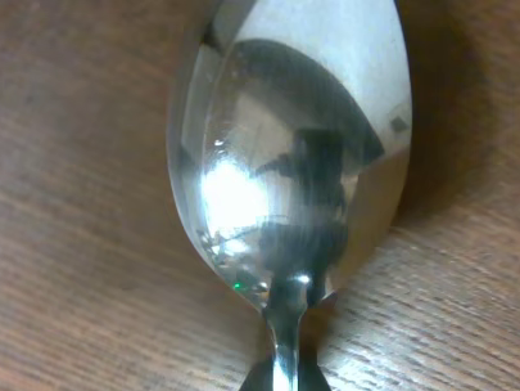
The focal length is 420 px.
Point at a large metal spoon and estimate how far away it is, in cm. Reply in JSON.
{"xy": [290, 117], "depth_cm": 6.7}
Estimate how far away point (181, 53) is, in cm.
7.5
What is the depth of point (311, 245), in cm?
7.3
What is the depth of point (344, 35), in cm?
6.6
